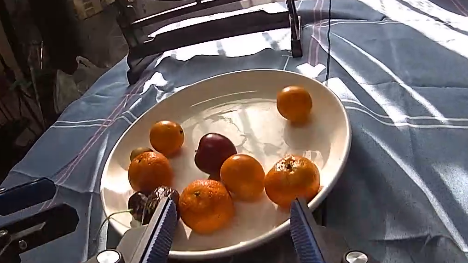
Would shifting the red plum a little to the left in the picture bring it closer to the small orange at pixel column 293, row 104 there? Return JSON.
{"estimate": "no"}
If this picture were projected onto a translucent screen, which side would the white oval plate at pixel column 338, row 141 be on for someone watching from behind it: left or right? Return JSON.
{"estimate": "left"}
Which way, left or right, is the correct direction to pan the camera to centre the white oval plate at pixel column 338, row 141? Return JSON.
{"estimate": "right"}
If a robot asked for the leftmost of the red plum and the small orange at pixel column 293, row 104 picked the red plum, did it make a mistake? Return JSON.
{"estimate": "no"}
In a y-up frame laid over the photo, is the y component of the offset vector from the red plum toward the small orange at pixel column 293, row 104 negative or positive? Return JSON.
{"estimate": "positive"}
